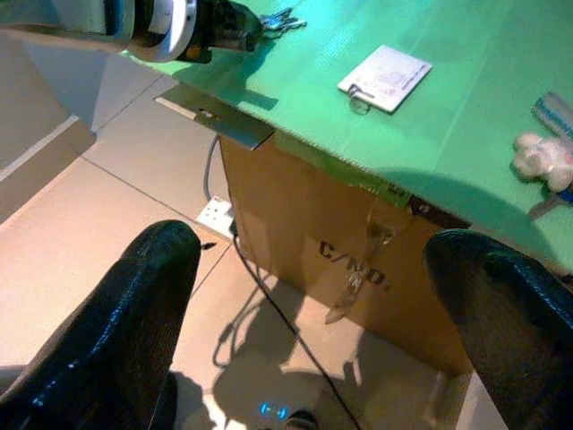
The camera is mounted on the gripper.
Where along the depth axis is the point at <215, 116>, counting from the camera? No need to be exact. 34 cm
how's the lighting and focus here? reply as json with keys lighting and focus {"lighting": "uneven, bright on the floor at left with dark shadows below", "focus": "a bit soft"}
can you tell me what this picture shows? a gripper's two dark fingers point toward a green-topped surface with a few small items on it, with a brown cardboard box below and cables on a tiled floor.
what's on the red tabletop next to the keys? the tabletop is green, not red
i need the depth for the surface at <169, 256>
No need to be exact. 8 cm
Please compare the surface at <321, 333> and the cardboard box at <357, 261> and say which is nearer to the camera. the cardboard box at <357, 261>
